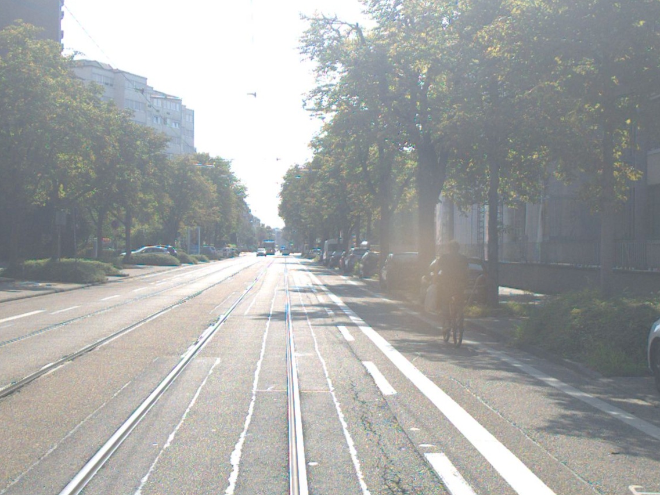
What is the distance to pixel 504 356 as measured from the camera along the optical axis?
14393mm

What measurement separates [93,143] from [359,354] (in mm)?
30209

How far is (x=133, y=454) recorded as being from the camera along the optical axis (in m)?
6.96

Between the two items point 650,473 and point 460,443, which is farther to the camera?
point 460,443

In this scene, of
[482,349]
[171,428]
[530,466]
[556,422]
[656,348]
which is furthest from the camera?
[482,349]

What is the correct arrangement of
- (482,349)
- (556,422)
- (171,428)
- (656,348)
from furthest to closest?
(482,349) > (656,348) > (556,422) > (171,428)

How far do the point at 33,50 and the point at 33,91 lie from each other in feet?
10.1

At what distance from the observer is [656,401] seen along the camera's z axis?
1046 centimetres

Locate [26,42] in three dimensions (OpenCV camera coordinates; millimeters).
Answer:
(-13641, -8777, 41954)

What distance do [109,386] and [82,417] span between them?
1797 mm

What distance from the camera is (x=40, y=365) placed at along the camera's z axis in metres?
11.8

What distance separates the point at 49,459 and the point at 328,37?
26.0 meters

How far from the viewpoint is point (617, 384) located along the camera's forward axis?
1166 cm

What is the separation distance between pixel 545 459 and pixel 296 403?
3.19 meters

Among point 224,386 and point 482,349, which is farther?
point 482,349

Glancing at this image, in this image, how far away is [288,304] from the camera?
2644cm

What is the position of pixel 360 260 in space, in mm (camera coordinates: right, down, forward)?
(1934, 797, 58674)

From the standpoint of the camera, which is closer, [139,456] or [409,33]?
[139,456]

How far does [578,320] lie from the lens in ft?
47.0

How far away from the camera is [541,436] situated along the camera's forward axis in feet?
25.7

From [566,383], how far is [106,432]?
6.01m

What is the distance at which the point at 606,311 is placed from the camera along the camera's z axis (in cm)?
1420

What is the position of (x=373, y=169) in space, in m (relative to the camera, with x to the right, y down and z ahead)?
(2.24, -3.87, 48.68)
